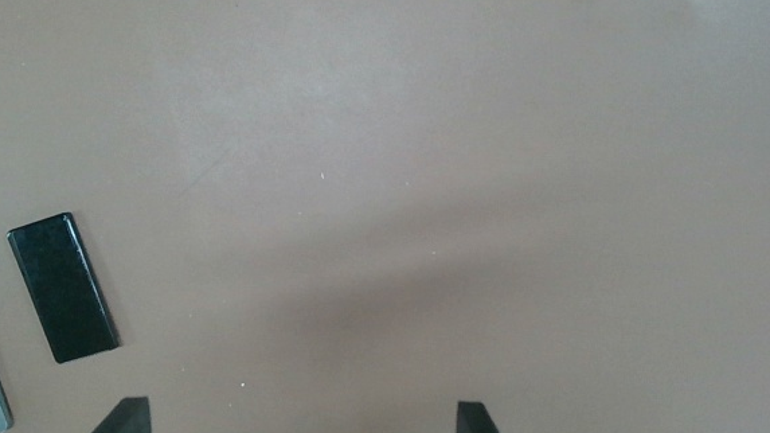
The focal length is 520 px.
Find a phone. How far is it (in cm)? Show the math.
Location: (63, 287)
Endpoints: (38, 221), (89, 355)
Size in pixels = √((89 - 38)² + (355 - 221)²) = 143 px
True size ≈ 15.8 cm
Depth = focal length × true size / size in pixels = 520 × 15.8 / 143 = 57.5 cm
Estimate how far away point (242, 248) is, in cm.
56.7
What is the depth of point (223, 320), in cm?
58.2
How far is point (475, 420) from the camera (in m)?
0.134
